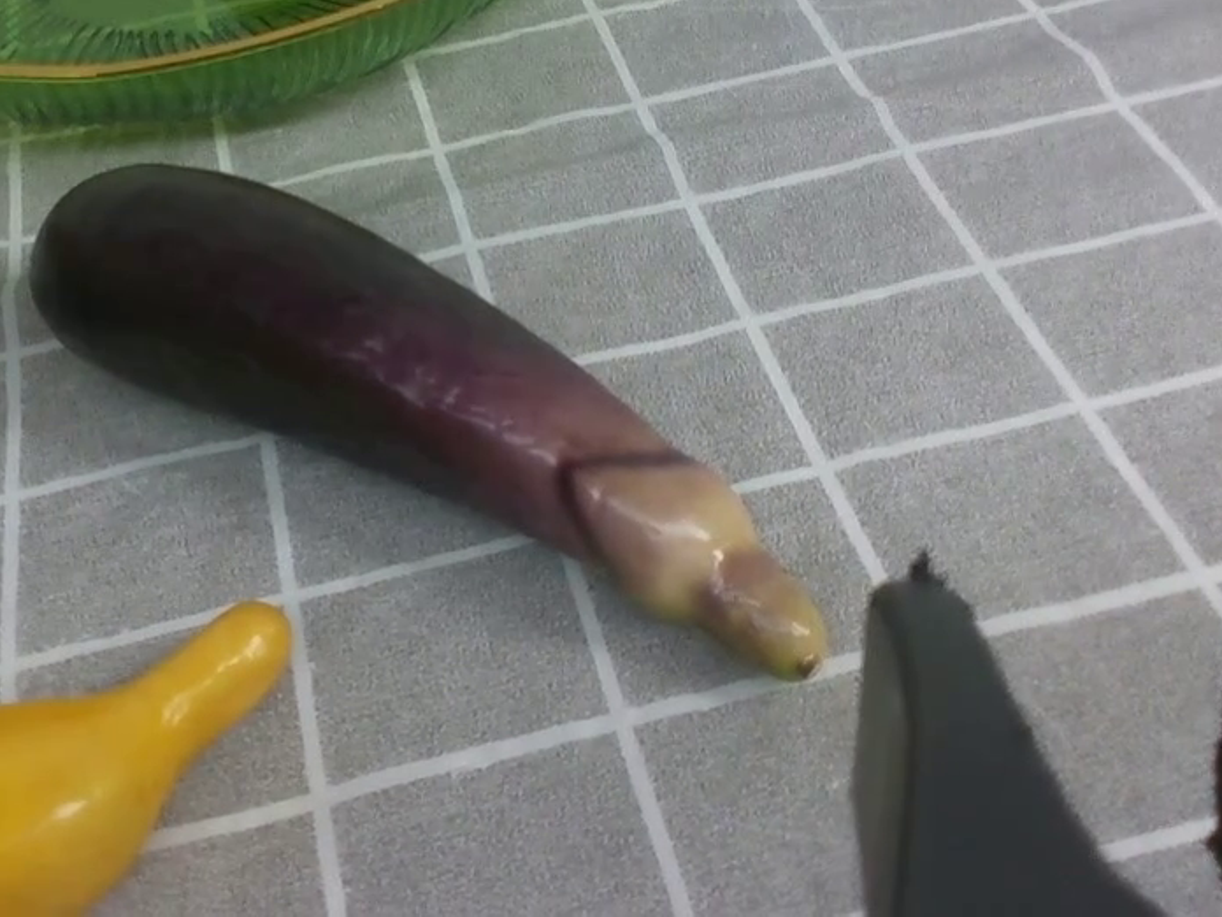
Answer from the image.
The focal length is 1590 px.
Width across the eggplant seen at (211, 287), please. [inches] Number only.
1.3

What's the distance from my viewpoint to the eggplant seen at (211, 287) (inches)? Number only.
11.1

